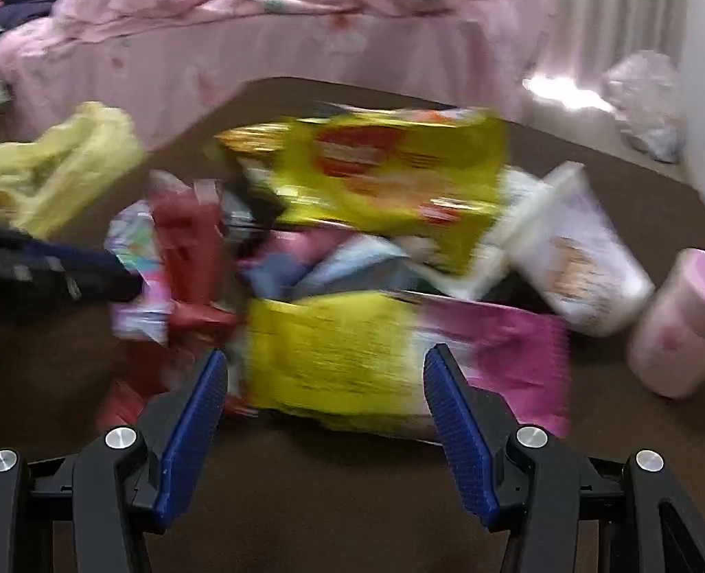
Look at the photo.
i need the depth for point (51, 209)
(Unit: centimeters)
Roughly 25.5 cm from the viewpoint.
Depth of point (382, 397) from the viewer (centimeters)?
Maybe 15.2 cm.
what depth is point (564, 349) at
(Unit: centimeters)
Roughly 20.6 cm from the viewpoint.
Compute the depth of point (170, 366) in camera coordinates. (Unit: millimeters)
Approximately 171 mm.
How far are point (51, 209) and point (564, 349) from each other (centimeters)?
Approximately 35.2 cm.
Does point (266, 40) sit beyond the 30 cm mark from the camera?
yep
